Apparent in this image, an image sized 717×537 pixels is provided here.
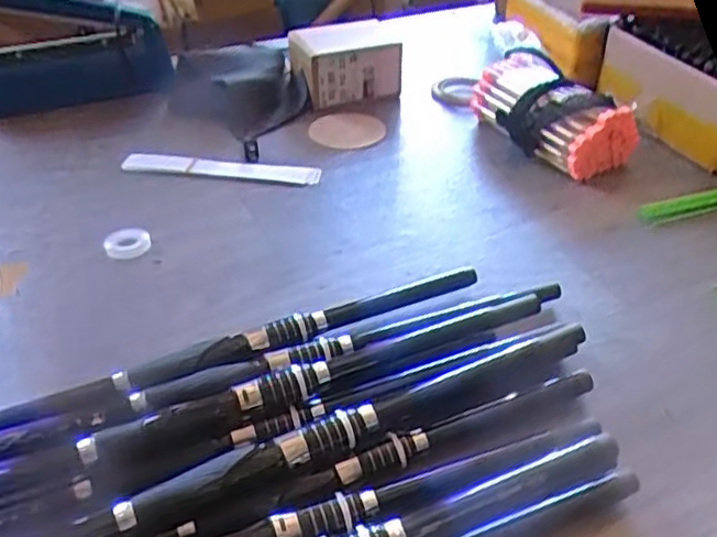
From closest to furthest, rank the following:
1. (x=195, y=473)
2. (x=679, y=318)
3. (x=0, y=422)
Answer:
(x=195, y=473) → (x=0, y=422) → (x=679, y=318)

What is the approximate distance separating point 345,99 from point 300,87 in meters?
0.071

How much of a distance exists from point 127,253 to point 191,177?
166mm

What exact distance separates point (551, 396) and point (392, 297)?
179mm

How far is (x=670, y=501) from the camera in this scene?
50.1 cm

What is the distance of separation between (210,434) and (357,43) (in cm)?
72.8

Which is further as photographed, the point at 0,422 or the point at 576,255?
the point at 576,255

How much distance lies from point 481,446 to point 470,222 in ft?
1.069

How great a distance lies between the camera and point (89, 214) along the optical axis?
782 mm

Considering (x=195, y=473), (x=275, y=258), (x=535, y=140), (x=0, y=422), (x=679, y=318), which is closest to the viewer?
(x=195, y=473)

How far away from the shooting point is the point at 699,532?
1.579ft

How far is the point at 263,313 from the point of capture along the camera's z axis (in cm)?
67.5

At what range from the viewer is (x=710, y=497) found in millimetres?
504

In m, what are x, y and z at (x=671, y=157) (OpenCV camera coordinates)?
(0.411, -0.145, 0.911)

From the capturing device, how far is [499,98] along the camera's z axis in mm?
943

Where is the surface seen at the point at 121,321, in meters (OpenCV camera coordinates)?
(-0.224, 0.050, 0.656)

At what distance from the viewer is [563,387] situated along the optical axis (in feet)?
1.856

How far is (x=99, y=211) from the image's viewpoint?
30.70 inches

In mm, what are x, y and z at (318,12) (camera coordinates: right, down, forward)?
(-151, -963, 2614)

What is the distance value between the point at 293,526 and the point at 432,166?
21.44 inches

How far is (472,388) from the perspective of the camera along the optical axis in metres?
0.551

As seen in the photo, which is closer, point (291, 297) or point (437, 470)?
point (437, 470)

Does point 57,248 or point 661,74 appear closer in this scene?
point 57,248
